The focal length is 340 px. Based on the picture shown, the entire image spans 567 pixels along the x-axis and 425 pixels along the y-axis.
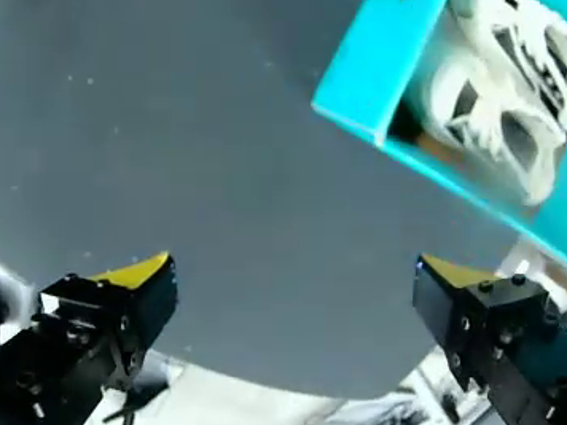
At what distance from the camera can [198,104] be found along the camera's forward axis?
0.301 metres

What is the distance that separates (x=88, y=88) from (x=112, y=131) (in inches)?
2.00

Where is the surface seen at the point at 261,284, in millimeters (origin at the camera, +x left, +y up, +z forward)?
(25, -85, 391)

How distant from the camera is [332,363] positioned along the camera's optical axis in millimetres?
472

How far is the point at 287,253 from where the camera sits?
1.243 feet

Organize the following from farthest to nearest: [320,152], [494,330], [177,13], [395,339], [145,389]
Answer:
[145,389] > [395,339] > [320,152] > [177,13] > [494,330]

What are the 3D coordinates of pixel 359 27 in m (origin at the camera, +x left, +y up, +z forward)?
(-0.067, 0.160, 0.258)

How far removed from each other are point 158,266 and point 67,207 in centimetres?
30.1

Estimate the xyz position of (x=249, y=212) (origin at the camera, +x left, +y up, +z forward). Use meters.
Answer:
(0.036, 0.000, 0.352)

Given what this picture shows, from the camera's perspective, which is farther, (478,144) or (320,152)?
(320,152)

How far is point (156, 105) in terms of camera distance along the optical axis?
29.6 centimetres

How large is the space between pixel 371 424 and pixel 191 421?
102.2 cm

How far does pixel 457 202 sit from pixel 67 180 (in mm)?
460

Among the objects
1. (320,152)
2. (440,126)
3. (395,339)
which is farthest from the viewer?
(395,339)

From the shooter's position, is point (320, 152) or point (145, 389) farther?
point (145, 389)

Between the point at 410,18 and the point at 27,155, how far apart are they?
39.0cm

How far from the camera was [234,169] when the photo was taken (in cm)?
33.1

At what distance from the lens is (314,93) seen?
311 millimetres

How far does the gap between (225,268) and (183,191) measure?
0.100m

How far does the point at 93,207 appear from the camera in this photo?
328mm

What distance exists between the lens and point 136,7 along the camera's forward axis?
254 mm

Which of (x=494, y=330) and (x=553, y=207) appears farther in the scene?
(x=553, y=207)

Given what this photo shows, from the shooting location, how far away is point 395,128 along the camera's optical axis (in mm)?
328
